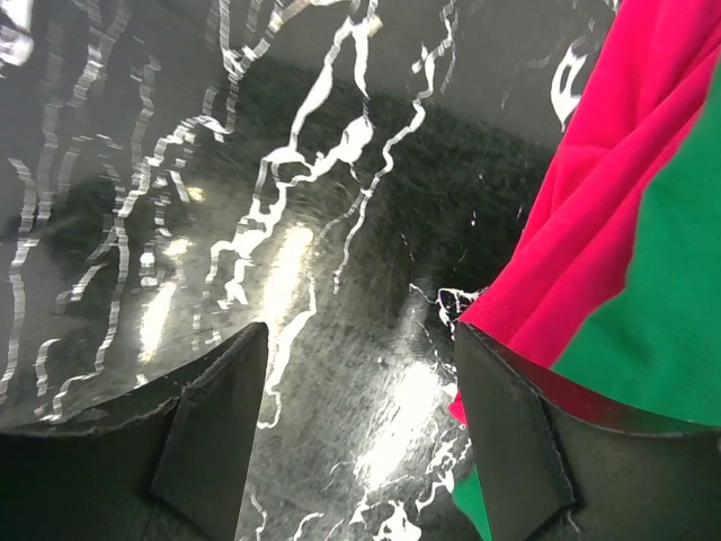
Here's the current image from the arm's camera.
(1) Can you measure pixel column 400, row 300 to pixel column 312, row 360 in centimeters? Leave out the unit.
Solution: 5.4
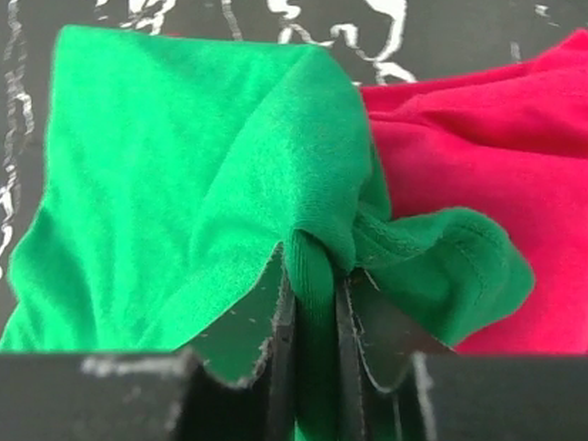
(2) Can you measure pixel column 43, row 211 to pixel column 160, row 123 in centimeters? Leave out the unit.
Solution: 8.3
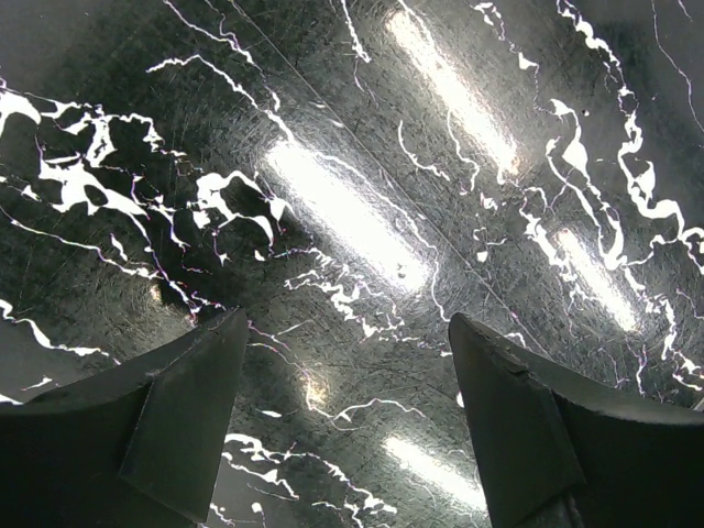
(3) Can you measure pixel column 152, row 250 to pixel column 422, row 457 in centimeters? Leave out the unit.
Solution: 20.0
